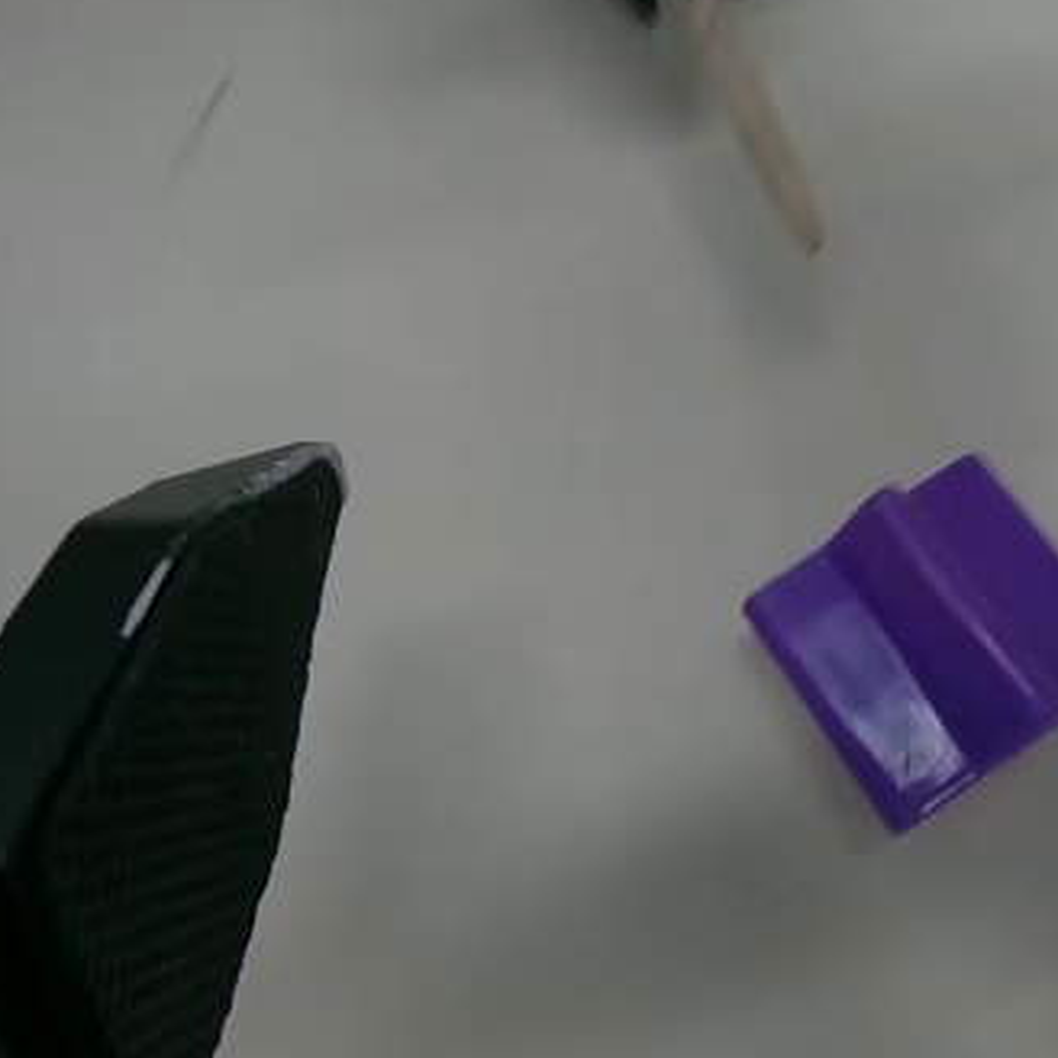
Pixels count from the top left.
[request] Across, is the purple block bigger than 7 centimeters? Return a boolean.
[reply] false
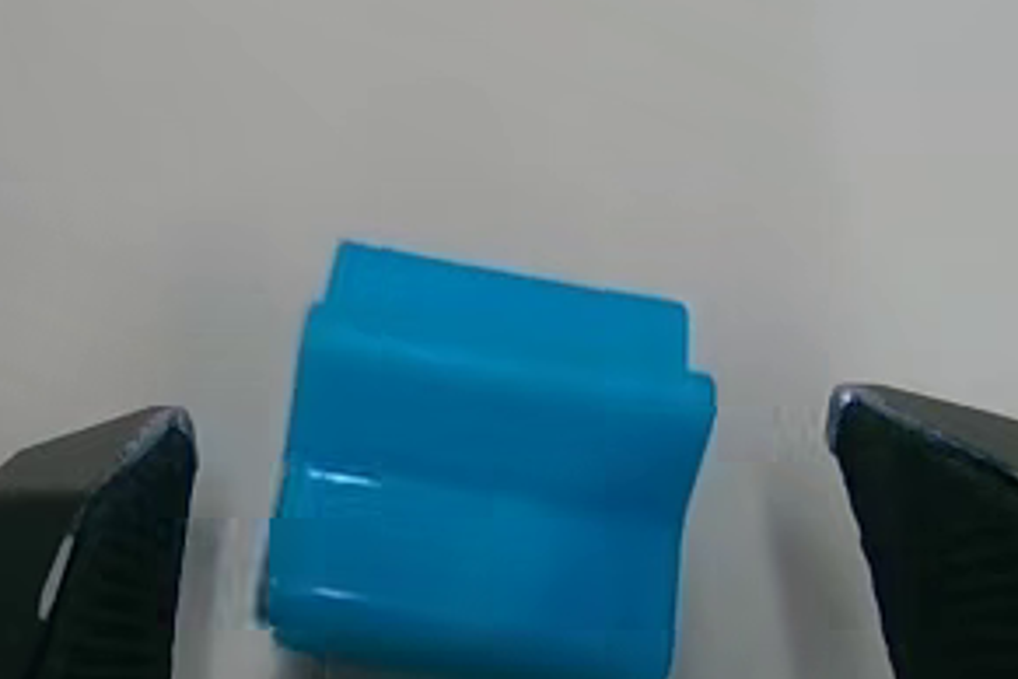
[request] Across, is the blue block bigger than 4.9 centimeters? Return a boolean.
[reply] false
